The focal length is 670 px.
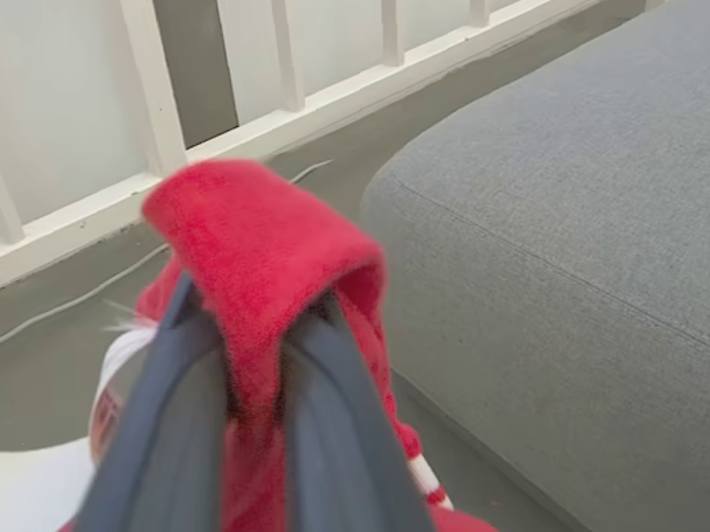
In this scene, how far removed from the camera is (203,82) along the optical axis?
3.247 ft

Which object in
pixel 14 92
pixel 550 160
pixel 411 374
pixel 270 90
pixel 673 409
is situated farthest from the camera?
pixel 270 90

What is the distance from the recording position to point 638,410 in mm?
516

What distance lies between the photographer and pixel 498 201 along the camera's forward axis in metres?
0.591

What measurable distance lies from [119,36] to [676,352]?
592 millimetres

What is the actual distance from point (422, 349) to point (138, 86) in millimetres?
416

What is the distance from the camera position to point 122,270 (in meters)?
0.948

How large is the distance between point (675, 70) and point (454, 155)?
0.801 ft

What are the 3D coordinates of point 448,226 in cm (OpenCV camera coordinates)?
(7.9, -3.6, 60.4)

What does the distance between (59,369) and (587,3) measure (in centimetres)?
108.6

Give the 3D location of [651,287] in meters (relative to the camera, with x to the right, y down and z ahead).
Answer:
(0.204, 0.013, 0.512)

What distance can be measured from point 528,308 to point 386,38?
560 mm

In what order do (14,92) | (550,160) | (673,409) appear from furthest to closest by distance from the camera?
(14,92), (550,160), (673,409)

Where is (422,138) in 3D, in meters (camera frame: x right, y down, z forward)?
(0.067, -0.130, 0.685)

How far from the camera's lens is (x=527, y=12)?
3.713 ft

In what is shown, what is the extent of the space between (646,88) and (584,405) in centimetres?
31.8

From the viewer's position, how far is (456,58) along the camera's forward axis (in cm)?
106.2

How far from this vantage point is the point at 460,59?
1.068 metres

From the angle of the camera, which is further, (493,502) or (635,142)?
(493,502)

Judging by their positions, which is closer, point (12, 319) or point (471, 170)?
point (471, 170)

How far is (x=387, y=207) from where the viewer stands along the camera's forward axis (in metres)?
0.654

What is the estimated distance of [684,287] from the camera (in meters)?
0.504

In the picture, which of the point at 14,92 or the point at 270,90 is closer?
the point at 14,92
